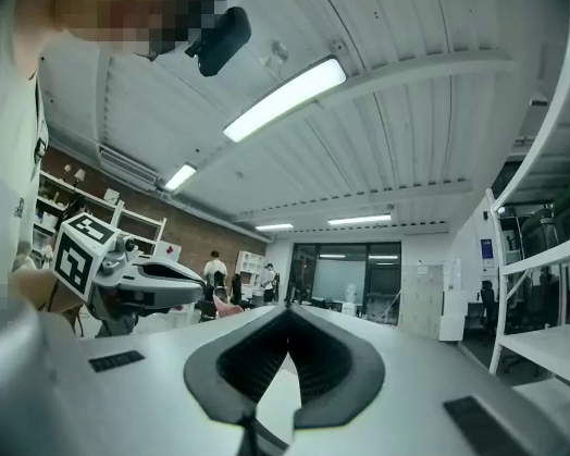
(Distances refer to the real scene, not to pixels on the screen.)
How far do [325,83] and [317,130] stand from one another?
0.834 m

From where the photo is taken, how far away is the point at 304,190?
304.8cm

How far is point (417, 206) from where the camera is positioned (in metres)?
2.757

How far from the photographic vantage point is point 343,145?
1831mm

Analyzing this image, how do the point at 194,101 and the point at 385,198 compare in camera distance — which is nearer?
the point at 194,101

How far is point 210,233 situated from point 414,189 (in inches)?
199.35

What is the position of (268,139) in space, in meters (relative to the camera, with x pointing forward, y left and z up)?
(1.962, 0.221, 1.135)

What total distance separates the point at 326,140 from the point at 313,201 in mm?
1636

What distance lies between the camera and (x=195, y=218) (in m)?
4.359

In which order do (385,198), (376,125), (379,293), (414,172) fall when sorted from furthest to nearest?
(379,293) → (385,198) → (414,172) → (376,125)

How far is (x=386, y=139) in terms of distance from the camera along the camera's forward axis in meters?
1.589

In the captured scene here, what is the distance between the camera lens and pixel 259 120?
1261 mm

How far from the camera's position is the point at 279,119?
4.638ft

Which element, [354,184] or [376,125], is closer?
[376,125]

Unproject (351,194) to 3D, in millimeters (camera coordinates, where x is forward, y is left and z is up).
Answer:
(2836, -1219, 614)

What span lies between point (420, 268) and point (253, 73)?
14.553ft

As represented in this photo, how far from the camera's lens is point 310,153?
6.874 feet

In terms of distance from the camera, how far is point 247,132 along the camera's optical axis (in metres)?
1.414

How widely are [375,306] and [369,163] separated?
3.747 m

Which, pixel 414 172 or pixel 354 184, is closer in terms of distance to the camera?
pixel 414 172

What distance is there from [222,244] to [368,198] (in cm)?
424.8

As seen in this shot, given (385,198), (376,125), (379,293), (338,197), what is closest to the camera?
(376,125)

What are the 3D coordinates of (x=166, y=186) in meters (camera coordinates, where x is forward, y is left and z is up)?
(2.736, 2.270, 0.783)
